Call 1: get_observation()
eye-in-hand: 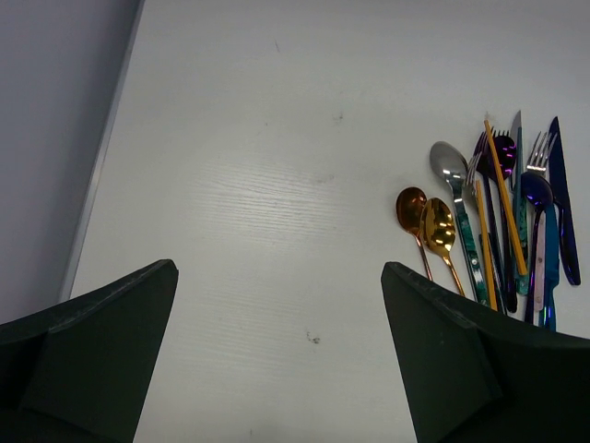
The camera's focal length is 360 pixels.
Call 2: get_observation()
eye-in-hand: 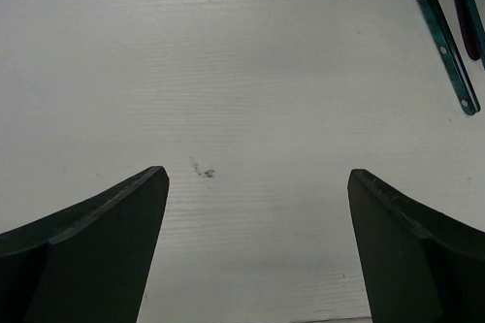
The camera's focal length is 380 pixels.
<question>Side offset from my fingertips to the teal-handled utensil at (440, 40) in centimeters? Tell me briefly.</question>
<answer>13.3 cm to the right or so.</answer>
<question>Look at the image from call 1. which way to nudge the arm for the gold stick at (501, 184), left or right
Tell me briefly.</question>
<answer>I'd say right.</answer>
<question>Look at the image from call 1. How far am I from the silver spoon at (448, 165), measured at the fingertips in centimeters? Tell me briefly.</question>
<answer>The silver spoon at (448, 165) is 35.5 cm away.</answer>
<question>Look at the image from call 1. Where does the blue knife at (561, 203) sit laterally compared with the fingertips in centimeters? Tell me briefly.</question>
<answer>Looks like 32.9 cm to the right.</answer>
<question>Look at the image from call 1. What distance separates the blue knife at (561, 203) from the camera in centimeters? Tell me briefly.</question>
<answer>42.7 cm, roughly.</answer>
